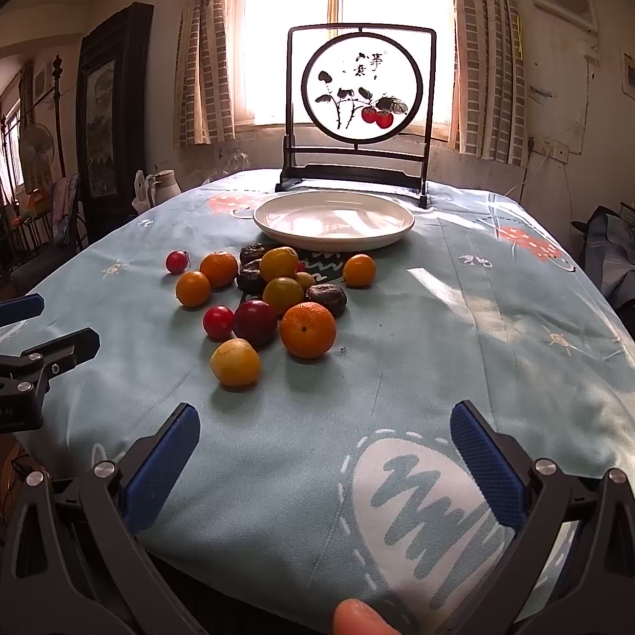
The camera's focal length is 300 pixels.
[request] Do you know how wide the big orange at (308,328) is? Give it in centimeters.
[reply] 4.4 centimeters
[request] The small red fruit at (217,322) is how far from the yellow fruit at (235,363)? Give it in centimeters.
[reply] 6.5 centimeters
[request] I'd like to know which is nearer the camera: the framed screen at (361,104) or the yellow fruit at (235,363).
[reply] the yellow fruit
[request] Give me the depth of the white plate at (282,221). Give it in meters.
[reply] 0.487 meters
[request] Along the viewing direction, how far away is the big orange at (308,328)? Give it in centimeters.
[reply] 22.8 centimeters
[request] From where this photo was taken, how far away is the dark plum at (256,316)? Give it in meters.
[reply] 0.245 meters
